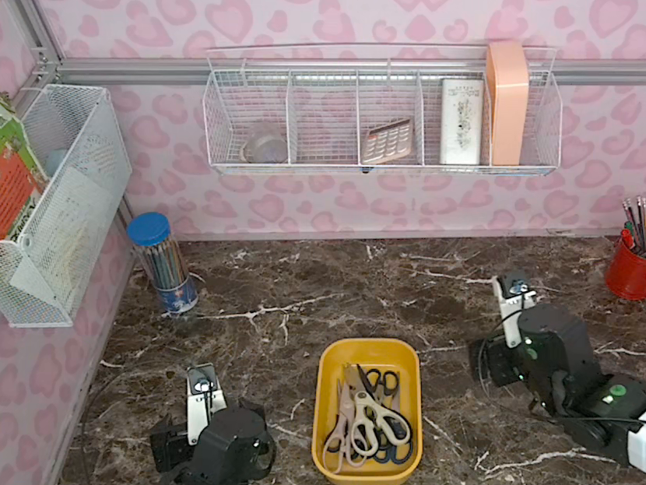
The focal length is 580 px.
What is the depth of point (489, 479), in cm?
90.3
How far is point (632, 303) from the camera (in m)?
1.127
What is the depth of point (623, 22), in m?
0.935
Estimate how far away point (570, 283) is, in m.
1.151
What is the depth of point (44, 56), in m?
0.922
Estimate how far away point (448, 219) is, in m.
1.246
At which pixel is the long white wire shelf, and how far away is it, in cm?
(320, 110), 102.1 cm
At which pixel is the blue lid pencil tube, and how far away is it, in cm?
(177, 291), 108.1 cm
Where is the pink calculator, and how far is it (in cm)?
(387, 142), 96.0 cm
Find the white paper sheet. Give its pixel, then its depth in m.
(60, 252), 0.839 m
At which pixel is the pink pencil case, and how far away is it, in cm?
(508, 61), 83.6 cm
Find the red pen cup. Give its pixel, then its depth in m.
(639, 273), 1.085 m
